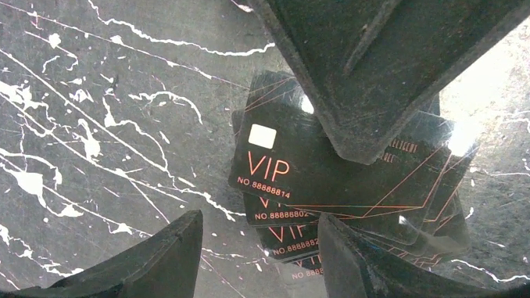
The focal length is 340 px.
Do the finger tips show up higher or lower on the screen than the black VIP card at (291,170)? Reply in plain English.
In the image, the finger tips appear lower than the black VIP card at (291,170).
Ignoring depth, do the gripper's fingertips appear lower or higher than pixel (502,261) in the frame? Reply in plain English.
The gripper's fingertips are higher in the frame.
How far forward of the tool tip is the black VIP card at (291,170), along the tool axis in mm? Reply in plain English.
20 millimetres ahead.
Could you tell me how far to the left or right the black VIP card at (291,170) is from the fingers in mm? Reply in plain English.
15 millimetres right.
